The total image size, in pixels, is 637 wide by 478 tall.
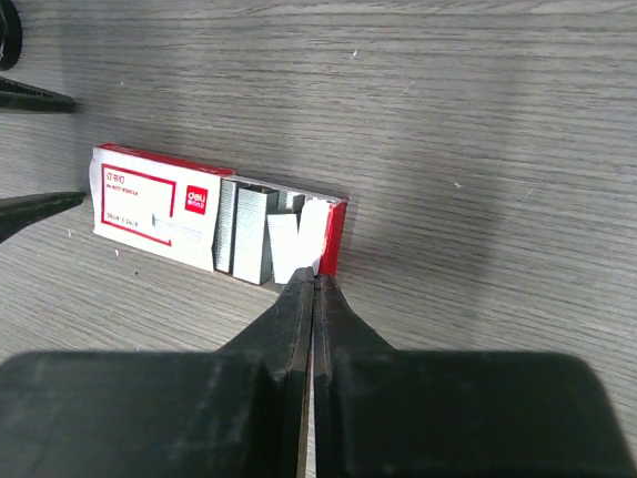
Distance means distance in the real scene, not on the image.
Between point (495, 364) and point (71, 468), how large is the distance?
3.1 centimetres

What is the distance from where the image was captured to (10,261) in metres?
0.252

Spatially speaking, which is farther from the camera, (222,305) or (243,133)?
(222,305)

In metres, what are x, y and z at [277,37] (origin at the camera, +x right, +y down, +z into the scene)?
(-0.014, -0.070, 0.148)

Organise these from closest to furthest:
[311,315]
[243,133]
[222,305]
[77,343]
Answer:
[311,315], [243,133], [222,305], [77,343]

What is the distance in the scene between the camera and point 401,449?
0.030m

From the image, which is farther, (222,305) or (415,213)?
(222,305)

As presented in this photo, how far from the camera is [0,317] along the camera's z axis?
0.270 m

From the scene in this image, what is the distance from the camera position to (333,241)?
14.9 centimetres

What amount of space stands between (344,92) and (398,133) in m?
0.023

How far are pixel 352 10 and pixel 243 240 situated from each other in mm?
84

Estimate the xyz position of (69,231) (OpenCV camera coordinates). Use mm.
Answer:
(-127, -4, 221)

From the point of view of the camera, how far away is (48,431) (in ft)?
0.101

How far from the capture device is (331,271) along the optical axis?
0.502 ft

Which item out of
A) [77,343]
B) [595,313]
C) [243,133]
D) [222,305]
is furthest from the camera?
[77,343]

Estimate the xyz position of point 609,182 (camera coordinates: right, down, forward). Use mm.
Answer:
(78, -15, 115)

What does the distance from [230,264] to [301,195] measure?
38mm

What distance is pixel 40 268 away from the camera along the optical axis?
240 millimetres

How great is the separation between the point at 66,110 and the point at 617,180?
0.214m

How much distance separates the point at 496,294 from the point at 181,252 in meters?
0.115

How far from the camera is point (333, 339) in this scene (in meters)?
0.086

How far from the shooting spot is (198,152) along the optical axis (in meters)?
0.174

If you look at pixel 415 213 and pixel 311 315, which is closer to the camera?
pixel 311 315
